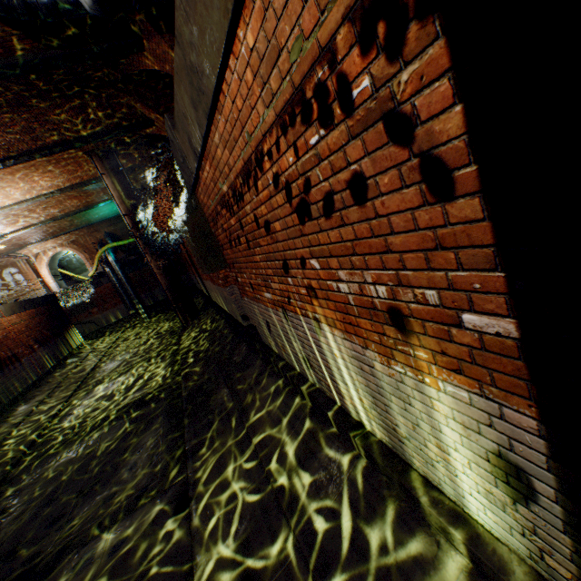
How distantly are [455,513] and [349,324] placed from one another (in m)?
1.53

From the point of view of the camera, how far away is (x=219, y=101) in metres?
2.60

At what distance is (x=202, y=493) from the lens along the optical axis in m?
4.38

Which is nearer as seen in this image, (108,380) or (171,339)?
(108,380)

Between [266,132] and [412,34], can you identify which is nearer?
[412,34]

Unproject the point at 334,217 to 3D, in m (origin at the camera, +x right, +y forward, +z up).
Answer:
(0.28, 1.85, 0.47)

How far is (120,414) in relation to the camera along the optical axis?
8.81 metres

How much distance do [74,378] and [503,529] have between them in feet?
62.2

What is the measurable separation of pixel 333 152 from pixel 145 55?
1088cm

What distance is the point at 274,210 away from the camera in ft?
8.69

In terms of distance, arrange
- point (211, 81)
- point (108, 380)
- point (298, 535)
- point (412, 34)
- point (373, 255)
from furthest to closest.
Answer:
point (108, 380)
point (298, 535)
point (211, 81)
point (373, 255)
point (412, 34)

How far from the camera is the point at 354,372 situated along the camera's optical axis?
109 inches

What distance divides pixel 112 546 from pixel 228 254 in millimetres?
4787

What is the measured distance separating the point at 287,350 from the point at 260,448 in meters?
1.54

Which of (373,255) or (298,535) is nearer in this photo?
(373,255)

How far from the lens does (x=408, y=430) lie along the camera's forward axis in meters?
2.33

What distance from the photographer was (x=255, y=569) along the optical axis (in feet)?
9.98

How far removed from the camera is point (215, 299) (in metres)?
14.1

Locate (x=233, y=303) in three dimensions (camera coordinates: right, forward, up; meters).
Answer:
(-1.68, 8.58, -0.39)

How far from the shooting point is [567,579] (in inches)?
59.6

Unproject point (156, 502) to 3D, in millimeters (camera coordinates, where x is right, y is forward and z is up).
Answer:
(-2121, 4602, -3358)

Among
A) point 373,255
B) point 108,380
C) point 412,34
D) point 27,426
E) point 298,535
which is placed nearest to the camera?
point 412,34

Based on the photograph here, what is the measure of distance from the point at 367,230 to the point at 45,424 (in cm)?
1383
